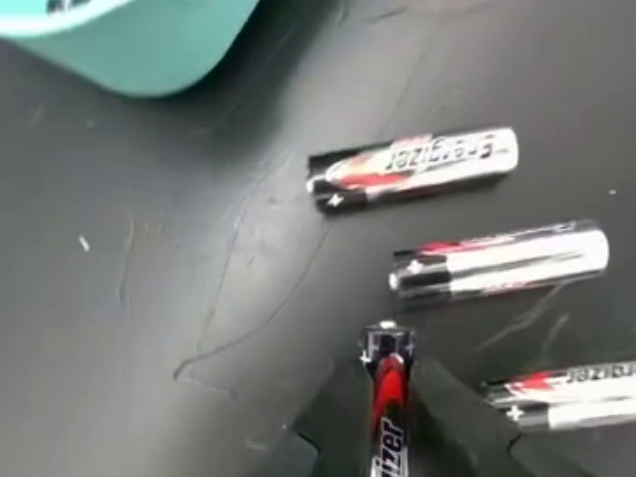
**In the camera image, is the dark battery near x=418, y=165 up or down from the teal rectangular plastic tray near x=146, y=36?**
down

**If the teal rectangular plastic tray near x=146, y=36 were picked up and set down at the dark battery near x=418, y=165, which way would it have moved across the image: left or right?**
right

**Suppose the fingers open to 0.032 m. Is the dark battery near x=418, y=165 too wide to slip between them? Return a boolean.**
false

